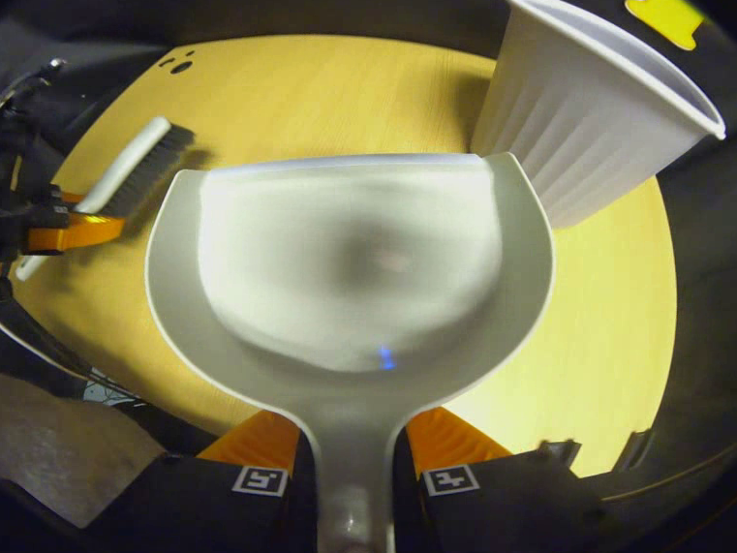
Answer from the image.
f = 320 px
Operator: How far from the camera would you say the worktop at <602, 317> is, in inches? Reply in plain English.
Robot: Looking through the camera, the worktop at <602, 317> is about 11.8 inches away.
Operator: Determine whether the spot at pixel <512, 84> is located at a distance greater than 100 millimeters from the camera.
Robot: Yes.
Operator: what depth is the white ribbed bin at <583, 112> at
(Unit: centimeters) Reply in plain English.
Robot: The white ribbed bin at <583, 112> sits 13.8 centimeters from the camera.
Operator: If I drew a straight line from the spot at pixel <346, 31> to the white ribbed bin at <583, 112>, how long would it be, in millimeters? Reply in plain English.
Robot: The distance from the spot at pixel <346, 31> to the white ribbed bin at <583, 112> is 552 millimeters.
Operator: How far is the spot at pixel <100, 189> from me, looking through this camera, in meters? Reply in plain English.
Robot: The distance between the lens and the spot at pixel <100, 189> is 0.204 meters.
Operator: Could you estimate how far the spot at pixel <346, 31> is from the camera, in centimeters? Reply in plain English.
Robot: The distance from the camera to the spot at pixel <346, 31> is 42.9 centimeters.
